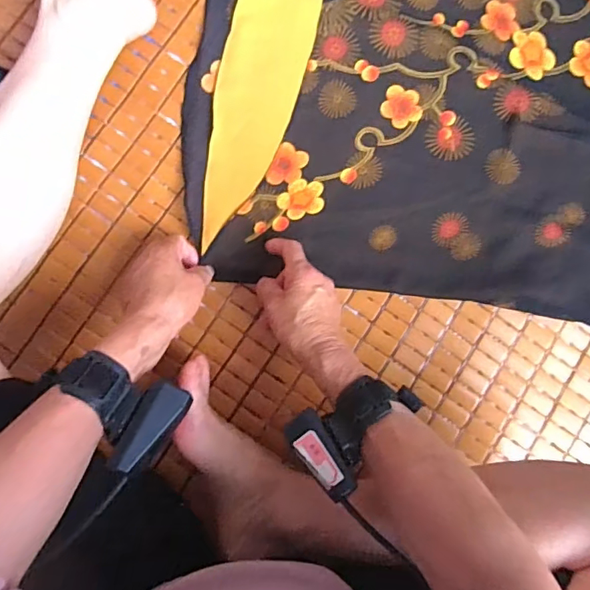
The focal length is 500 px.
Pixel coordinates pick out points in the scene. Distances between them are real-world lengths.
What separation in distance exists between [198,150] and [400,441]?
1.157ft

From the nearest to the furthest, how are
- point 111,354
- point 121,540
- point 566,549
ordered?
point 566,549
point 111,354
point 121,540

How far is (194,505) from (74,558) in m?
0.12

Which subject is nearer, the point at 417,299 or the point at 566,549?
the point at 566,549

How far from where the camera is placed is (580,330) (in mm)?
527

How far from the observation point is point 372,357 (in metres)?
0.52

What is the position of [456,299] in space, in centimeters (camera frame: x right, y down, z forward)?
(17.6, 0.3, 52.6)

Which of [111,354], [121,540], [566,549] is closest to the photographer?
[566,549]

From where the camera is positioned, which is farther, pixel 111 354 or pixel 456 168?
pixel 456 168

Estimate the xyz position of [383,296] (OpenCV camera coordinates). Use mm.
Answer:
(96, -1, 526)

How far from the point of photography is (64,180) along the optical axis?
18.17 inches

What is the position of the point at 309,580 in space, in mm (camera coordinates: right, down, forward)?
(13, 205, 382)

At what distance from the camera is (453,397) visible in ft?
1.73

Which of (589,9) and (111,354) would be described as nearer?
(111,354)

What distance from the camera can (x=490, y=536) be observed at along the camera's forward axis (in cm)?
29.4

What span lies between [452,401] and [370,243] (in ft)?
0.62

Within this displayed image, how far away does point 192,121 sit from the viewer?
52.7 centimetres

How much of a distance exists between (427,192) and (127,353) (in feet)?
1.12

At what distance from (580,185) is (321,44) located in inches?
12.91

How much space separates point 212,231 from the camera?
0.52 meters

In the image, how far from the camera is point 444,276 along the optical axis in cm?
52.7

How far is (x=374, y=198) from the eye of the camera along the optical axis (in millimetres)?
533

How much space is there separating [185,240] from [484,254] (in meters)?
0.32
